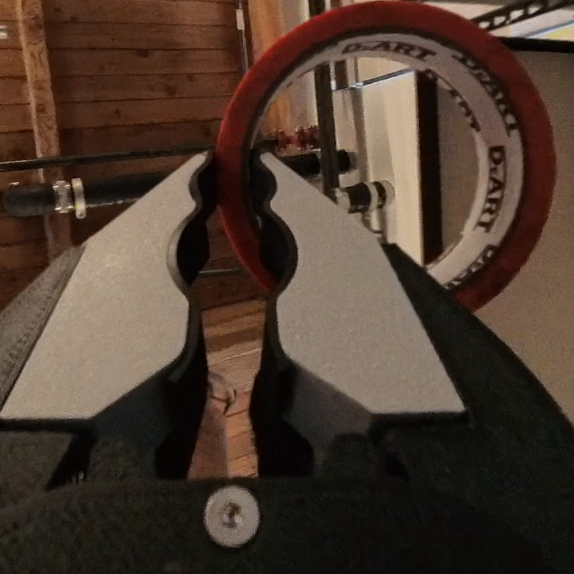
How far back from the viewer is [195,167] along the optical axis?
11.5 centimetres

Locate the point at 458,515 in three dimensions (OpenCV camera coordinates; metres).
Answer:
(0.018, 0.023, 0.059)

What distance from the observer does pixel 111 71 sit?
207.9cm

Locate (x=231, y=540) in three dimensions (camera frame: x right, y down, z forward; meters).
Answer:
(-0.007, 0.027, 0.059)

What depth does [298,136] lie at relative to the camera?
2.09 meters

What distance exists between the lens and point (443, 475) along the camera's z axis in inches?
2.59

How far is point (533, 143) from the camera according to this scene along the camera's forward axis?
0.14 metres

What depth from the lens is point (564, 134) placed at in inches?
45.25

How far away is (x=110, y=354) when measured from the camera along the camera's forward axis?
74 mm

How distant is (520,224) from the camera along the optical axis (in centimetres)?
14.5

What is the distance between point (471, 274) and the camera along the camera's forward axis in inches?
5.96
